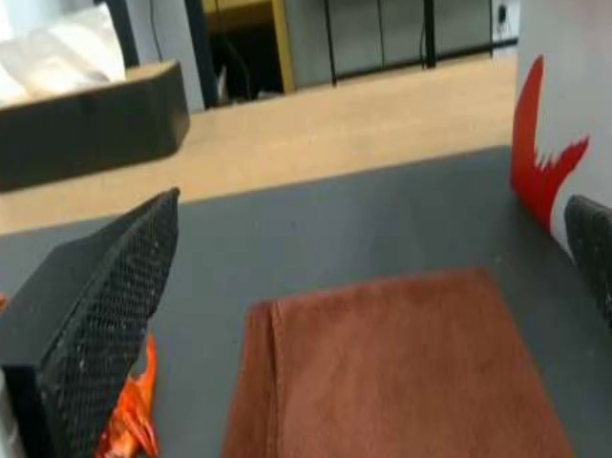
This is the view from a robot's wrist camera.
How far do you reckon the surface at (144, 144) is from the surface at (235, 211)? [inches]
Around 8.0 inches.
How far do you reckon the surface at (502, 189) is from the surface at (63, 351)? [inches]
Around 14.4 inches.
How far do you reckon the surface at (280, 439) is from the surface at (601, 402)? [inches]
Around 6.2 inches.
Which is farther away in this picture, the surface at (144, 144) or the surface at (280, 439)?
That's the surface at (144, 144).
What's the distance from my viewpoint to the surface at (502, 189)? [inches]
Depth: 14.9 inches.
